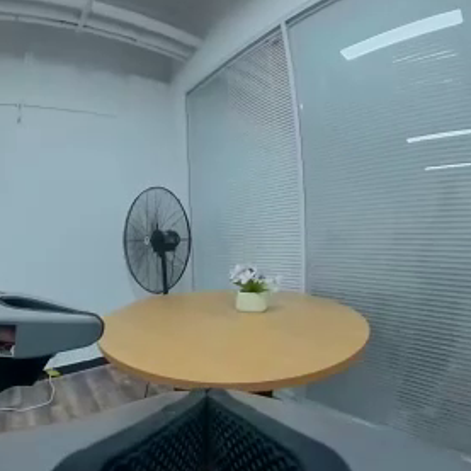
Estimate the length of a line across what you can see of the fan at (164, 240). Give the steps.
Actual size: about 51.3 cm
Edges: (123, 240), (191, 240)
Size in the image = 191 - 123 = 68 px
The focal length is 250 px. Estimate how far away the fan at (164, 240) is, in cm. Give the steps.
Depth = focal length * actual size / size in the image = 250 * 51.3 / 68 = 188.6 cm
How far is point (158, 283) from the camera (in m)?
1.948
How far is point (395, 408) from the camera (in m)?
0.966
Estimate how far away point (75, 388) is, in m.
1.633
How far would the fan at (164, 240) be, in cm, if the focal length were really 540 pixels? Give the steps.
Depth = focal length * actual size / size in the image = 540 * 51.3 / 68 = 407.4 cm
